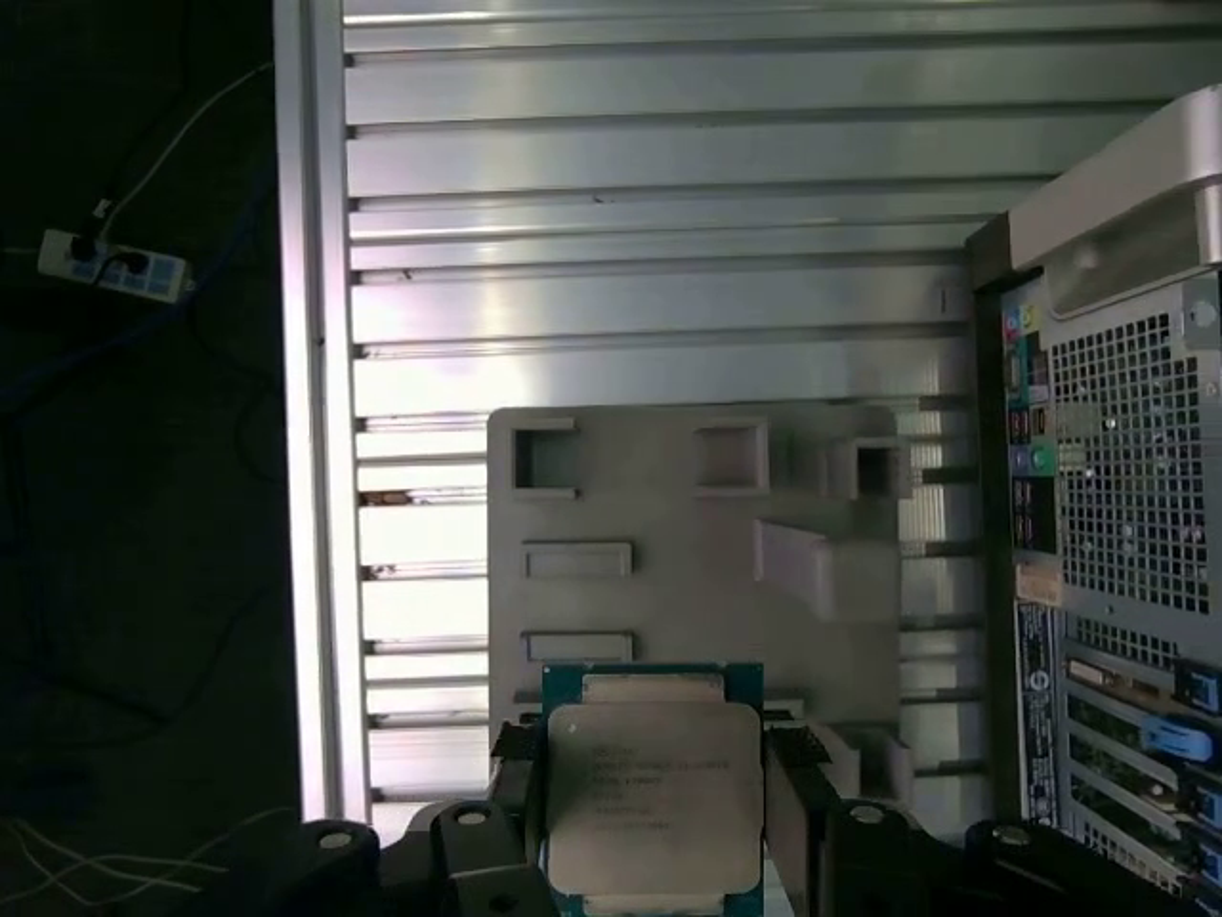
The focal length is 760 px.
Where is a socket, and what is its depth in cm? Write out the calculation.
Position in the image: (163, 281)
Edges: (40, 250), (187, 283)
Size in the image = sqrt((187 - 40)^2 + (283 - 250)^2) = 151 px
True size ≈ 24.0 cm
Depth = focal length * true size / size in the image = 760 * 24.0 / 151 = 120.8 cm
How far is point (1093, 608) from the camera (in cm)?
32.6
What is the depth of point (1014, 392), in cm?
37.7
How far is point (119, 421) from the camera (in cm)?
120.2
